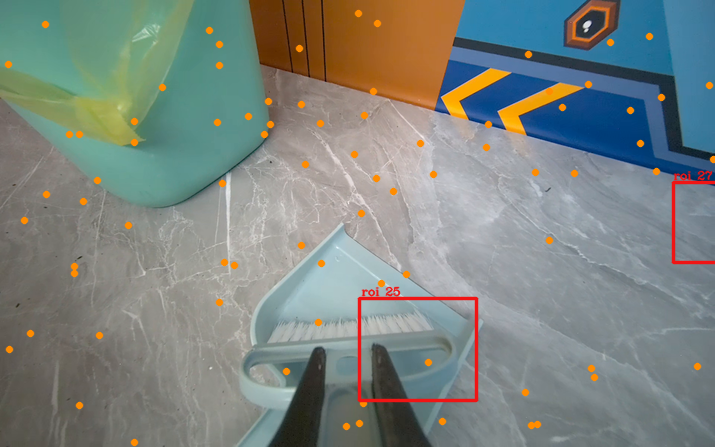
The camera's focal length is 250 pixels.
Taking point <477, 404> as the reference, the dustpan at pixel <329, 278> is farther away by 5 cm.
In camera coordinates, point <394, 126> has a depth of 34 cm.
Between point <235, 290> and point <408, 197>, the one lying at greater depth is point <408, 197>.
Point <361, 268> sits 21 cm from the camera.
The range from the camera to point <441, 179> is 28 cm.
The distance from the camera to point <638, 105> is 30 cm.
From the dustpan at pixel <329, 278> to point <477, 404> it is 13 cm.
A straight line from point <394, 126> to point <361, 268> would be 21 cm long.
